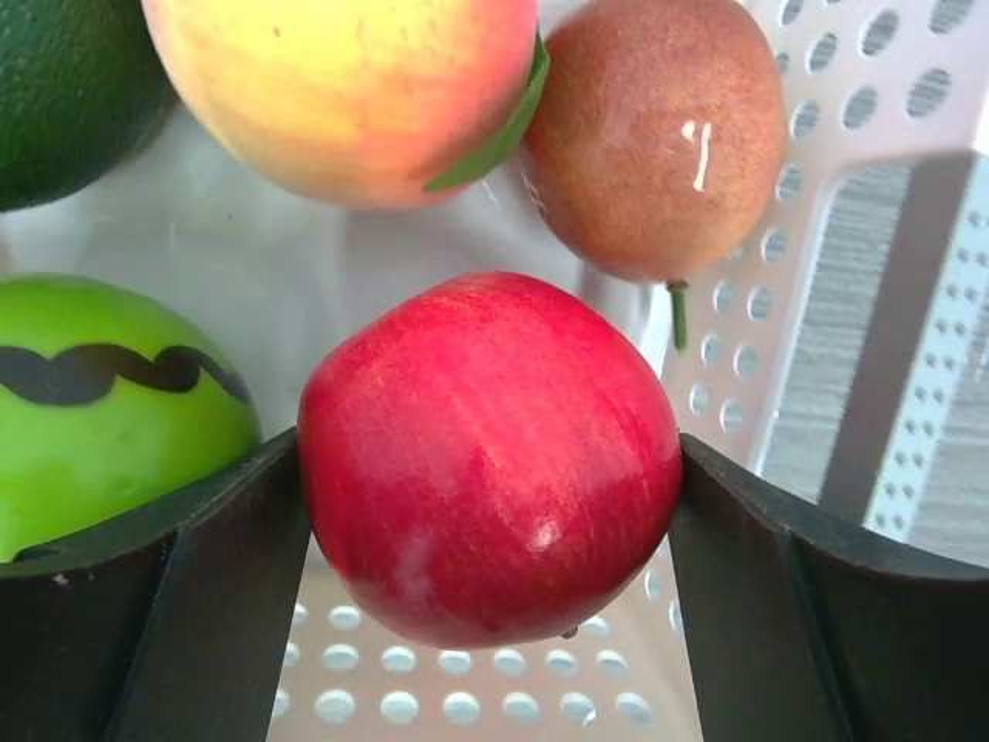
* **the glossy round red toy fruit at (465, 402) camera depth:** 10 centimeters.
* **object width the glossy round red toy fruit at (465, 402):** 7 centimeters.
